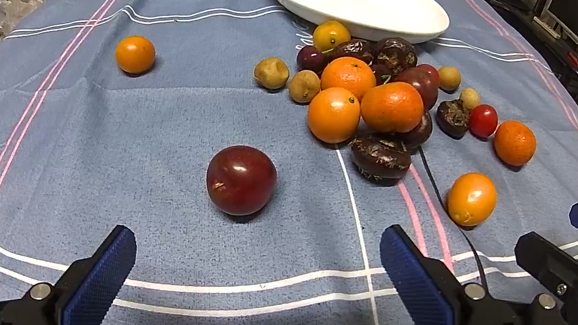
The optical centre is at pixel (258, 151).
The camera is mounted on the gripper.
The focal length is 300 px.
Input: Relative to the camera, where is the dark red plum? Axes are x right, y down, z forward; units are cm.
Output: (-0.8, 1.8, 15.5)
